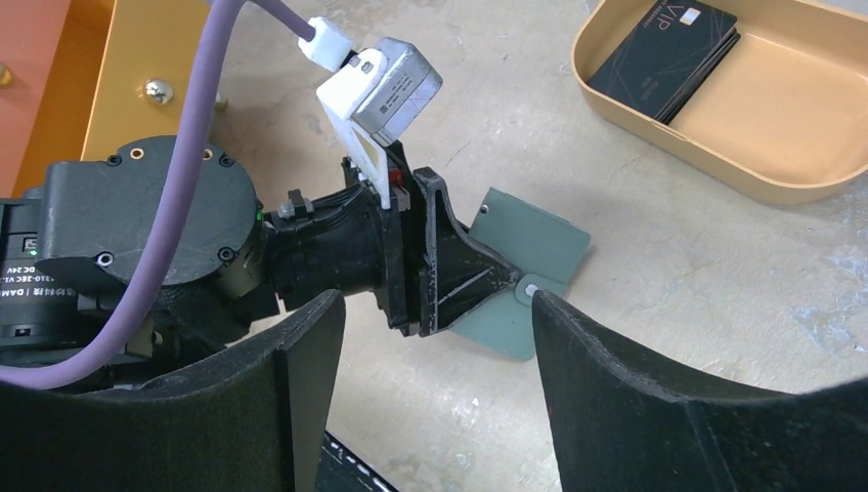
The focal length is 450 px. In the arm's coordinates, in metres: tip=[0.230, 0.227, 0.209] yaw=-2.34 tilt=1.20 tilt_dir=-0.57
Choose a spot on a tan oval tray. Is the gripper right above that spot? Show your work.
Tan oval tray: pixel (819, 113)
Going straight down, the gripper lands at: (567, 334)
Gap right in the image ≈ 0.166 m
Gap up in the image ≈ 0.129 m
Image right, in the arm's axes = (cos(yaw), sin(yaw)) = (cos(-2.34), sin(-2.34)) = (-0.696, -0.718)
Image up, in the arm's axes = (-sin(yaw), cos(yaw)) = (0.718, -0.696)
Move = gap right * image right + gap up * image up = 0.166 * (-0.696, -0.718) + 0.129 * (0.718, -0.696) = (-0.023, -0.209) m
Goal = tip + move = (0.230, 0.227) + (-0.023, -0.209) = (0.207, 0.018) m
Length of the move = sqrt((-0.023)^2 + (-0.209)^2) = 0.210 m
Lined up (within 0.02 m)? 0.210 >= 0.02, so no
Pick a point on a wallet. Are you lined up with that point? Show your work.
Wallet: pixel (537, 246)
Going straight down, the gripper lands at: (567, 334)
Gap right in the image ≈ -0.010 m
Gap up in the image ≈ 0.060 m
Image right, in the arm's axes = (cos(yaw), sin(yaw)) = (cos(-2.34), sin(-2.34)) = (-0.696, -0.718)
Image up, in the arm's axes = (-sin(yaw), cos(yaw)) = (0.718, -0.696)
Move = gap right * image right + gap up * image up = -0.010 * (-0.696, -0.718) + 0.060 * (0.718, -0.696) = (0.050, -0.035) m
Goal = tip + move = (0.230, 0.227) + (0.050, -0.035) = (0.280, 0.192) m
Length of the move = sqrt(0.050^2 + (-0.035)^2) = 0.061 m
Lined up (within 0.02 m)? 0.061 >= 0.02, so no
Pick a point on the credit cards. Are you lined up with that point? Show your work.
Credit cards: pixel (665, 56)
Going straight down, the gripper lands at: (567, 334)
Gap right in the image ≈ 0.086 m
Gap up in the image ≈ 0.182 m
Image right, in the arm's axes = (cos(yaw), sin(yaw)) = (cos(-2.34), sin(-2.34)) = (-0.696, -0.718)
Image up, in the arm's axes = (-sin(yaw), cos(yaw)) = (0.718, -0.696)
Move = gap right * image right + gap up * image up = 0.086 * (-0.696, -0.718) + 0.182 * (0.718, -0.696) = (0.071, -0.188) m
Goal = tip + move = (0.230, 0.227) + (0.071, -0.188) = (0.301, 0.039) m
Length of the move = sqrt(0.071^2 + (-0.188)^2) = 0.201 m
Lined up (within 0.02 m)? 0.201 >= 0.02, so no
